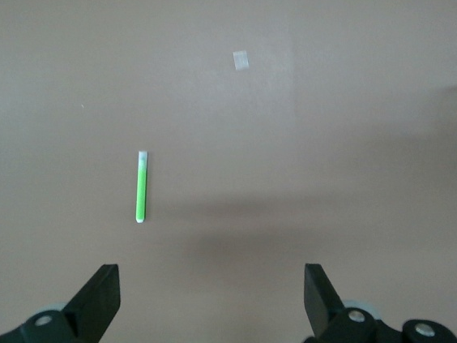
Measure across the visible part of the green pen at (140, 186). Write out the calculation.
Real span ≈ 13.4 cm
Endpoints: (140, 222), (142, 151)
Span in the image = √((142 − 140)² + (222 − 151)²) = 71 px
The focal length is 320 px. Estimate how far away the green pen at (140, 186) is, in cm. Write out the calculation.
Distance from the camera = focal length × real span ÷ span in the image = 320 × 13.4 ÷ 71 = 60.4 cm
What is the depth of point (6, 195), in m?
0.601
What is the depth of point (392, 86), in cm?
54.9
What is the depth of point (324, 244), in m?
0.578
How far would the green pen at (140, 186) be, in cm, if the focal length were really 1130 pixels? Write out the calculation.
Distance from the camera = focal length × real span ÷ span in the image = 1130 × 13.4 ÷ 71 = 213.3 cm
